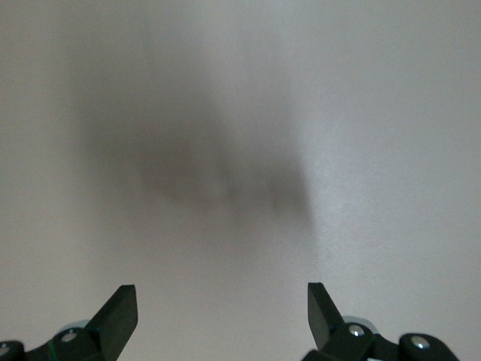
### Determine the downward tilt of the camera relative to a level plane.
81 deg

